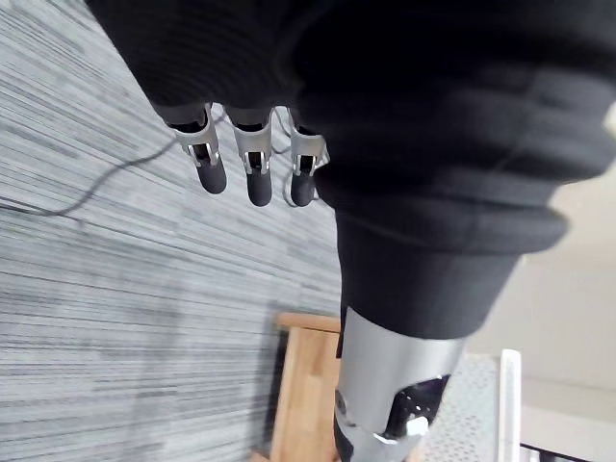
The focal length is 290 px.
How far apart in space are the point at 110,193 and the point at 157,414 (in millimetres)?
490

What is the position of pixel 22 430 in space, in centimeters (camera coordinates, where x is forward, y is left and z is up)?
(47.4, 49.2, -32.1)

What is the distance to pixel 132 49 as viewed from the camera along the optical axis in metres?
0.071

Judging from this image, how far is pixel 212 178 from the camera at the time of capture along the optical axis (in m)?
0.175

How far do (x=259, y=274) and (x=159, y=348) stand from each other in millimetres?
323

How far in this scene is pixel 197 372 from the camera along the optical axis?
2.369ft

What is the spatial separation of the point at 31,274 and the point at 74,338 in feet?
0.449

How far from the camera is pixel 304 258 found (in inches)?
41.26

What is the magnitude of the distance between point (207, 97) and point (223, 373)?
2.717 ft

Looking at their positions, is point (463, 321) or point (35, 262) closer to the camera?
point (463, 321)

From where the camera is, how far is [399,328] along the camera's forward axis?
63 mm

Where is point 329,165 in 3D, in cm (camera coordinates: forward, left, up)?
(6.0, -0.3, 1.6)

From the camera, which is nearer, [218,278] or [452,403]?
[452,403]

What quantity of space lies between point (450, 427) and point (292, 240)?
66.7 cm

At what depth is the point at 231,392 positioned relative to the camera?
792 mm

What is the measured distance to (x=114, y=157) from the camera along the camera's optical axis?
604mm

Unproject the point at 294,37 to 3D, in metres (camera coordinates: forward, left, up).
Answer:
(0.051, 0.004, 0.036)

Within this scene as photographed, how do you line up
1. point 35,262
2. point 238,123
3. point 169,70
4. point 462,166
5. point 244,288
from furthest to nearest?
point 244,288
point 35,262
point 238,123
point 169,70
point 462,166

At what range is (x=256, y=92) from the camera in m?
0.074

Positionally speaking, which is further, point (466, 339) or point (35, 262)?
point (35, 262)

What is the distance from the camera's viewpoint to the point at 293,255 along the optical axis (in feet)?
3.290

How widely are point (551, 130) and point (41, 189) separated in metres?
0.709

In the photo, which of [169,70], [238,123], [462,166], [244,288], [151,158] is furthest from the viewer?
[244,288]
